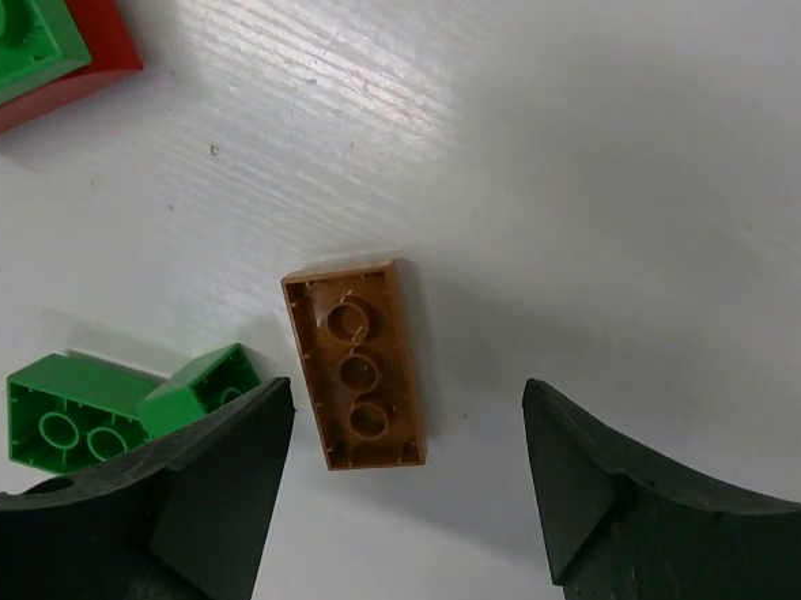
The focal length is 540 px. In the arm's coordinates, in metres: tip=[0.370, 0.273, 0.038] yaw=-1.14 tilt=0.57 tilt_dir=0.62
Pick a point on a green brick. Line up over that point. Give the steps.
Green brick: at (75, 421)
Going straight down, the gripper lands at: (412, 374)
Gap right in the image ≈ -0.104 m
Gap up in the image ≈ -0.016 m
Image right, in the arm's axes = (cos(yaw), sin(yaw)) = (cos(-1.14), sin(-1.14)) = (0.418, -0.909)
Image up, in the arm's axes = (-sin(yaw), cos(yaw)) = (0.909, 0.418)
Move = gap right · image right + gap up · image up = -0.104 · (0.418, -0.909) + (-0.016) · (0.909, 0.418) = (-0.058, 0.088) m
Goal = tip + move = (0.370, 0.273) + (-0.058, 0.088) = (0.312, 0.361) m
Distance to move = √((-0.058)² + 0.088²) = 0.105 m
Lined up before the move (within 0.02 m)? 0.105 ≥ 0.02, so no
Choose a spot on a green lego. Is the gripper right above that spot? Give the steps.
Green lego: at (216, 377)
Going straight down, the gripper lands at: (412, 374)
Gap right in the image ≈ -0.059 m
Gap up in the image ≈ -0.001 m
Image right, in the arm's axes = (cos(yaw), sin(yaw)) = (cos(-1.14), sin(-1.14)) = (0.418, -0.909)
Image up, in the arm's axes = (-sin(yaw), cos(yaw)) = (0.909, 0.418)
Move = gap right · image right + gap up · image up = -0.059 · (0.418, -0.909) + (-0.001) · (0.909, 0.418) = (-0.026, 0.053) m
Goal = tip + move = (0.370, 0.273) + (-0.026, 0.053) = (0.344, 0.326) m
Distance to move = √((-0.026)² + 0.053²) = 0.059 m
Lined up (within 0.02 m)? 0.059 ≥ 0.02, so no
